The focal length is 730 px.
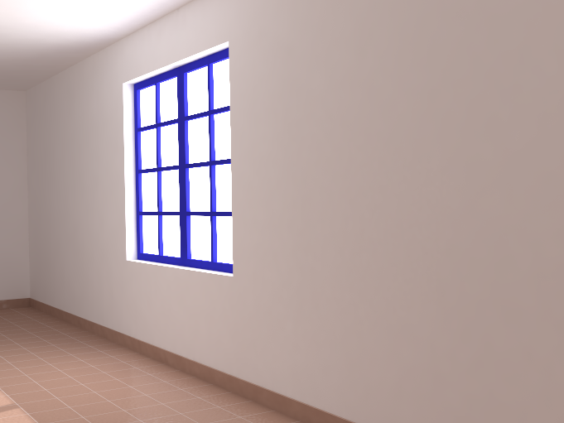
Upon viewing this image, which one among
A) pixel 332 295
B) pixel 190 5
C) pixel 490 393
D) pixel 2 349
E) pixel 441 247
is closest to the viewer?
pixel 490 393

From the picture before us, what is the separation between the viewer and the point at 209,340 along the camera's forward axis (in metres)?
4.74

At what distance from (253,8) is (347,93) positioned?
3.36 ft

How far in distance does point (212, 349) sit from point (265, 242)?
3.17 ft

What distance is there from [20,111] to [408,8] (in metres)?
6.25

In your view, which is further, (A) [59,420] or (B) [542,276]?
(A) [59,420]

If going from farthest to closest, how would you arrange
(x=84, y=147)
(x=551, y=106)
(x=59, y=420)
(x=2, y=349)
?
1. (x=84, y=147)
2. (x=2, y=349)
3. (x=59, y=420)
4. (x=551, y=106)

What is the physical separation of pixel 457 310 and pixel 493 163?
1.98ft

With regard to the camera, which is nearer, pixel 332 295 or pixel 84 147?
pixel 332 295

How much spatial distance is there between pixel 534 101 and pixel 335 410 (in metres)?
1.81

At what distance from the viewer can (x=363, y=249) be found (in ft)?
11.3

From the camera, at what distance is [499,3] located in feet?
9.13

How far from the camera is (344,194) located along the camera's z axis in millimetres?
3556

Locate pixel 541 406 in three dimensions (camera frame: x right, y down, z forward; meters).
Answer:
(0.92, 0.69, 2.67)

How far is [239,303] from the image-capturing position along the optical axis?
14.4 feet

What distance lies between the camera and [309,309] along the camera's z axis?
12.5ft

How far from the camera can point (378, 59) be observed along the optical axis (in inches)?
132

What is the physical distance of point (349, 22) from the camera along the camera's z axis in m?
3.50

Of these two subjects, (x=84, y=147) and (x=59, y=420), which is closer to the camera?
(x=59, y=420)

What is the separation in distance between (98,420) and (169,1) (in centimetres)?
268

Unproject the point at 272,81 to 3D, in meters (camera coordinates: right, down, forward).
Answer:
(-0.06, -0.72, 4.06)

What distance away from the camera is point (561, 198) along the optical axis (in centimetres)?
259

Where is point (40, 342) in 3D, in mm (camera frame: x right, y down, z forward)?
(-2053, 1116, 6145)
